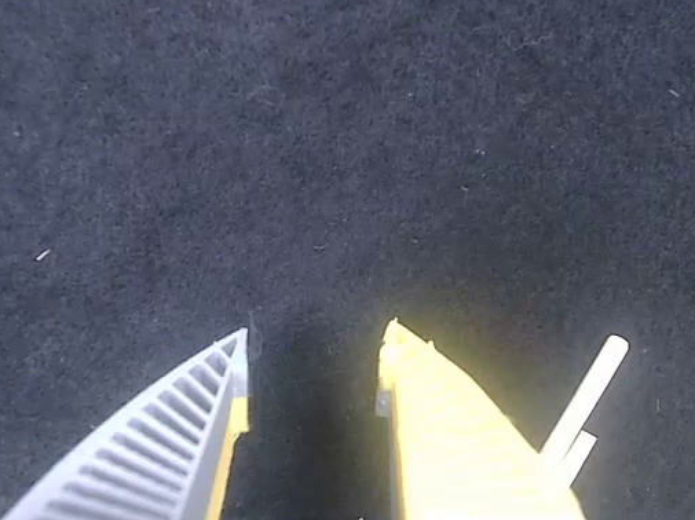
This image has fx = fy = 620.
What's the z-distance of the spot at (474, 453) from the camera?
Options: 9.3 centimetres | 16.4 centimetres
9.3 centimetres
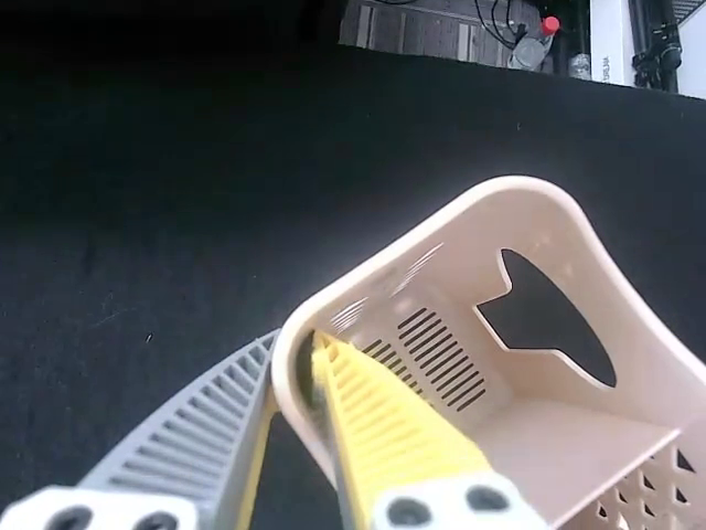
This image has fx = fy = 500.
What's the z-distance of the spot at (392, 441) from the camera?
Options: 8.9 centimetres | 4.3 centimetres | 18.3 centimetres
8.9 centimetres
